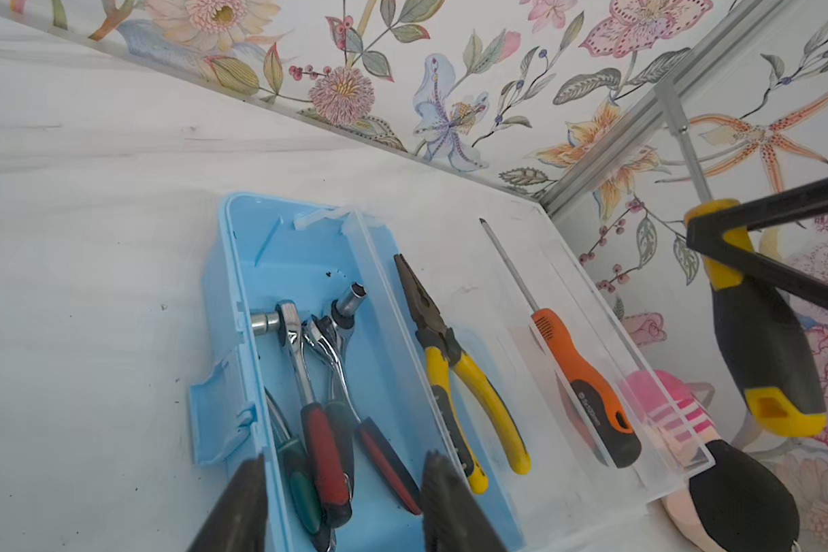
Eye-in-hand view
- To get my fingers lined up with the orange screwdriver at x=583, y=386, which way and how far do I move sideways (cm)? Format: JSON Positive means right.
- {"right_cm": 15.5}
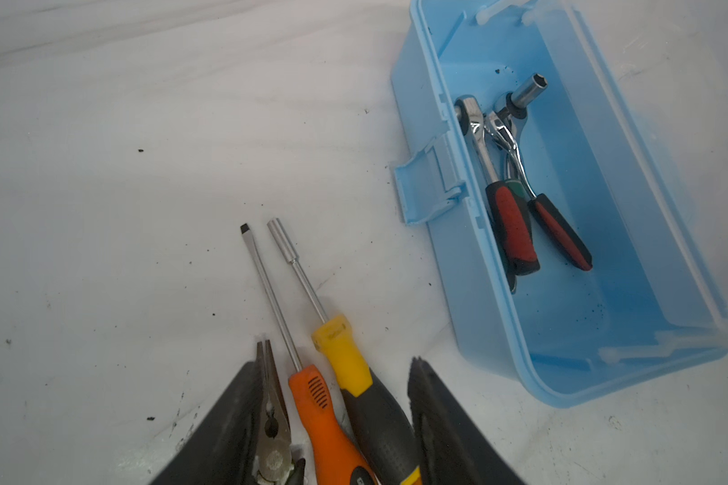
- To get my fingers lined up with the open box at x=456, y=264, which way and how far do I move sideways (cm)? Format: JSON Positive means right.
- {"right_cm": 8.4}
